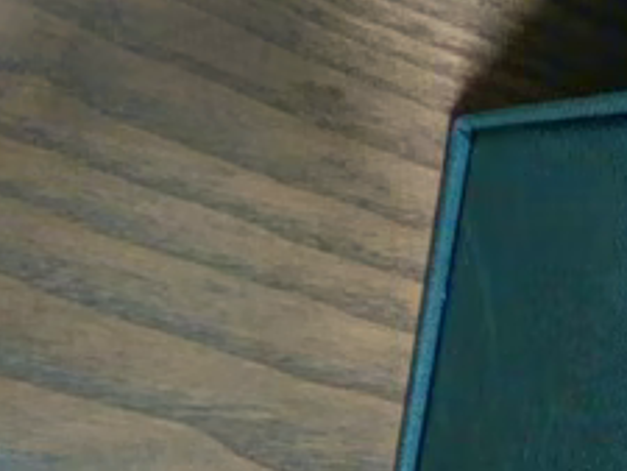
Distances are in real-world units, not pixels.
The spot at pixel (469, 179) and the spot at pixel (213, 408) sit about 2.6 in from each other.
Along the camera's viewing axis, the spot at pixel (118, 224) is 6.1 in out.
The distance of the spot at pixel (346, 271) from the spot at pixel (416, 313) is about 0.7 in.
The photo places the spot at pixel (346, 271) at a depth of 7.0 in.
